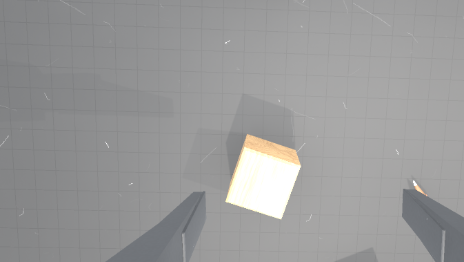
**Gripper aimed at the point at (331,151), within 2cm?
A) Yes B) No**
B)

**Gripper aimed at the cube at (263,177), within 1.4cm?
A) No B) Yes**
A)

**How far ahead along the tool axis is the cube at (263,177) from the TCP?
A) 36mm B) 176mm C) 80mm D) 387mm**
C)

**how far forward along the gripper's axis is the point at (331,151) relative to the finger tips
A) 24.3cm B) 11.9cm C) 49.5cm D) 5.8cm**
B)

